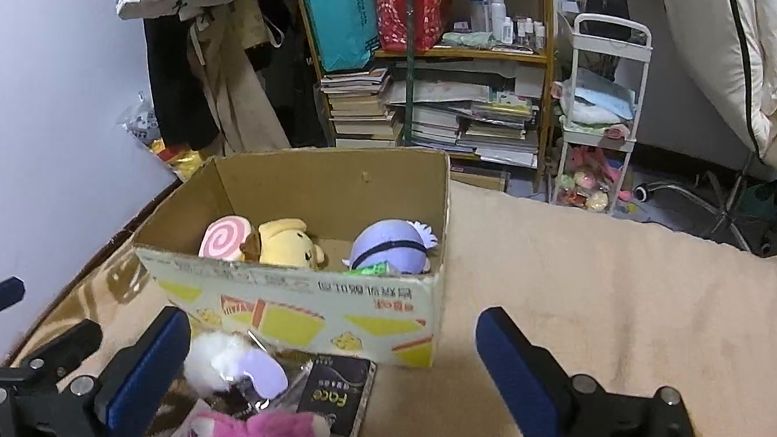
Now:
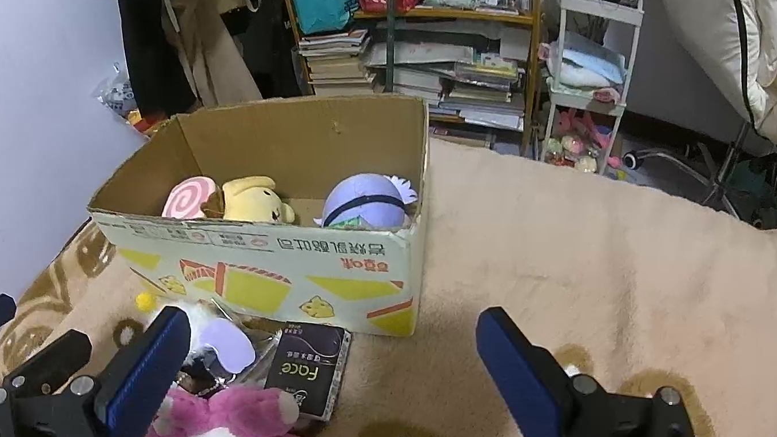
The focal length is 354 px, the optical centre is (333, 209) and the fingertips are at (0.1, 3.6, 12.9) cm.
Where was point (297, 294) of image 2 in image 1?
[329, 329]
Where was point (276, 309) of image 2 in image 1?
[309, 342]
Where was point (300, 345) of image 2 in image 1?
[330, 374]
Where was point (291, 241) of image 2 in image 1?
[330, 284]
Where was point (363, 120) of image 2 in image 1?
[390, 171]
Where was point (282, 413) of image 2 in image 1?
[315, 434]
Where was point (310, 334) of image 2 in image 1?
[339, 364]
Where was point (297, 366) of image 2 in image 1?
[328, 393]
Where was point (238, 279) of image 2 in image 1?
[276, 314]
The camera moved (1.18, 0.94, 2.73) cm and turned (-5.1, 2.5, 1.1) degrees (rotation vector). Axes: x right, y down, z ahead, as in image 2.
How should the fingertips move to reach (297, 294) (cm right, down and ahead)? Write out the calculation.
Match in image 1: (329, 329)
Lens distortion: too large to triangulate
Depth ≈ 22.0 cm
Right of the camera = (x - centre x) · depth / focal length = (297 - 333) · 22.0 / 354 = -2.2 cm
Down from the camera = (y - centre y) · depth / focal length = (294 - 209) · 22.0 / 354 = 5.3 cm
From the fingertips = (right, down, depth) - fingertips = (-2.2, 5.3, 22.0) - (0.1, 3.6, 12.9) = (-2.3, 1.7, 9.1) cm
Would the fingertips close on that exact spot? no
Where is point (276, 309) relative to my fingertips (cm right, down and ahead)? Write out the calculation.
Match in image 1: (309, 342)
Lens distortion: small
Corrected for the turn = (309, 342) rotated by (5.1, -2.5, -1.1) degrees = (297, 308)
Parallax in x = 297 - 276 = 21 px
Pixels from centre = 297 - 333 = -36 px
Depth = (focal length · move right - pixels from centre · move ahead) / parallax = (354 · 1.18 - (-36) · 2.73) / 21 = (417.72 - (-98.28)) / 21 = 516 / 21 = 24.6 cm
Right of the camera ≈ -4.1 cm
Down from the camera ≈ 7.2 cm
From the fingertips = (right, down, depth) - fingertips = (-4.1, 7.2, 24.6) - (0.1, 3.6, 12.9) = (-4.2, 3.6, 11.7) cm
Would the fingertips close on that exact spot? no
